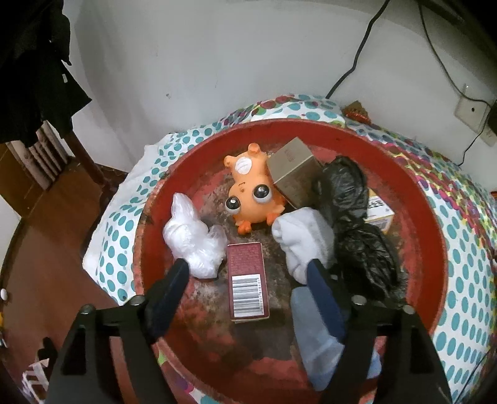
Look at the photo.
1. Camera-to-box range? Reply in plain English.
About 5.4 inches.
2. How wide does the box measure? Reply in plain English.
The box: about 1.1 inches.
